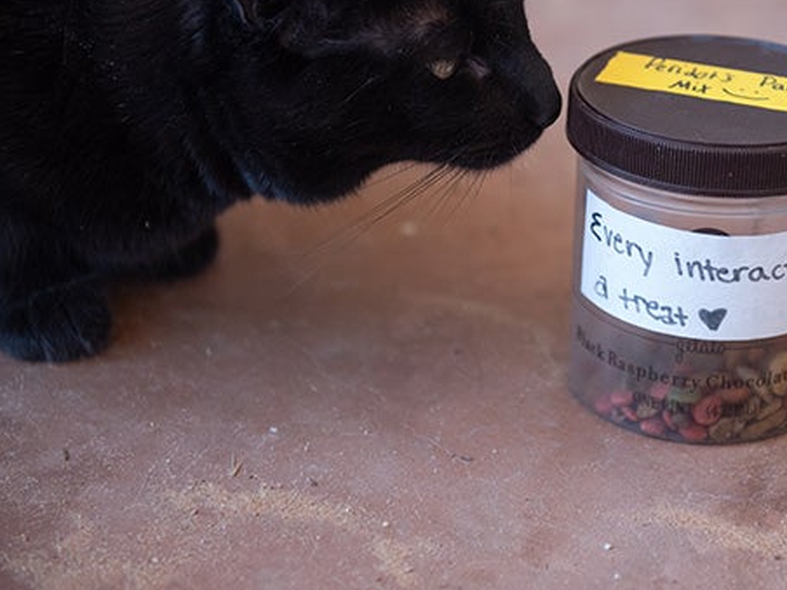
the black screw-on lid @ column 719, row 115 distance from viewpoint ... 636 mm
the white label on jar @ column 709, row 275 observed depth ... 629 mm
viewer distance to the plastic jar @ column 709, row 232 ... 627 mm
